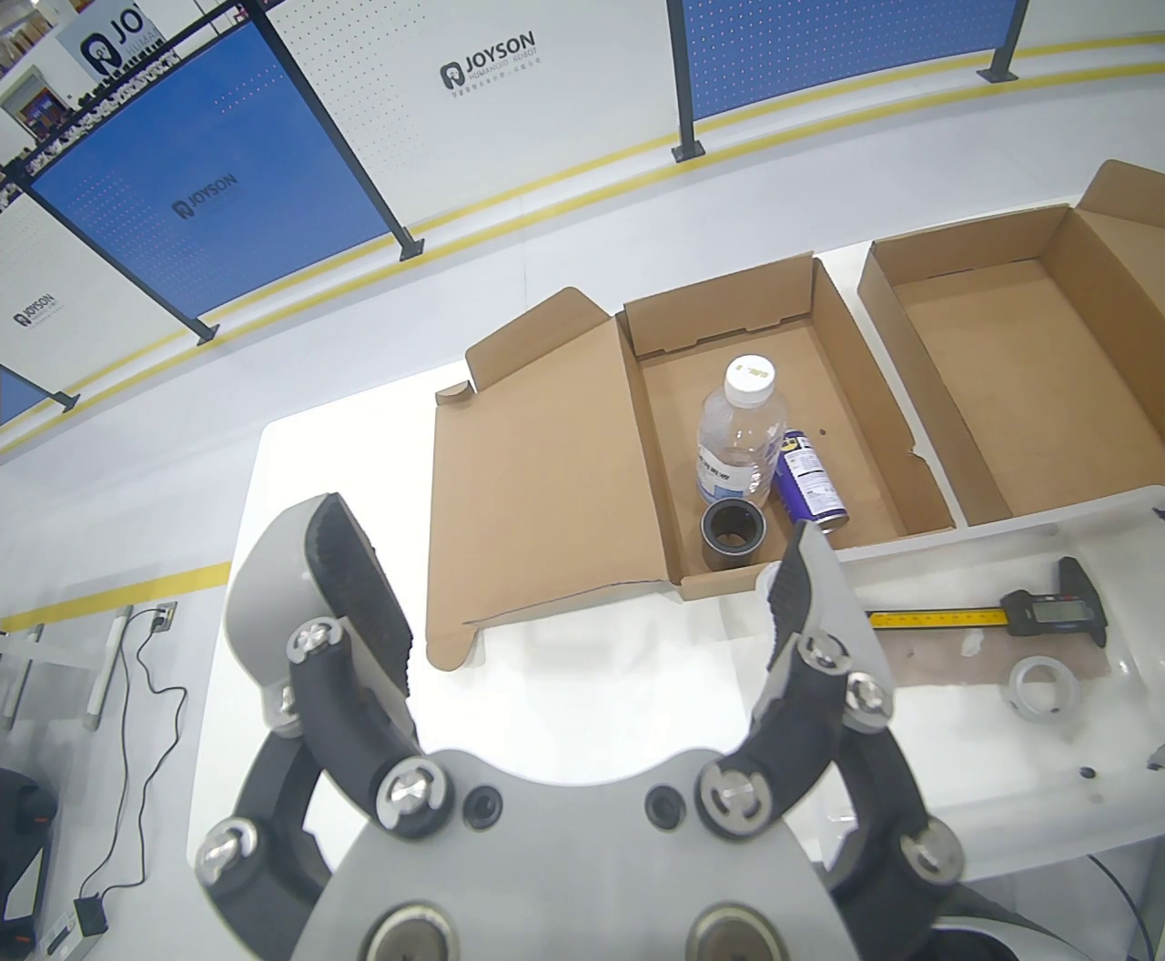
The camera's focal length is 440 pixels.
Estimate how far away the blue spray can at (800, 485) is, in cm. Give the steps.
Physical size ~ 4.4 cm
Opposite edges: (780, 497), (826, 472)
Size in pixels = sqrt((826 - 780)**2 + (497 - 472)**2) = 52 px
Depth = focal length * physical size / size in pixels = 440 * 4.4 / 52 = 37.2 cm
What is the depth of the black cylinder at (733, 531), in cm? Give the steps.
Physical size ~ 5.2 cm
Opposite edges: (701, 538), (766, 524)
Size in pixels = sqrt((766 - 701)**2 + (538 - 524)**2) = 66 px
Depth = focal length * physical size / size in pixels = 440 * 5.2 / 66 = 34.7 cm
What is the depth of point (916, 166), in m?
1.608
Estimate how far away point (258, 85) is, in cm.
163.2
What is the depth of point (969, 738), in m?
0.306
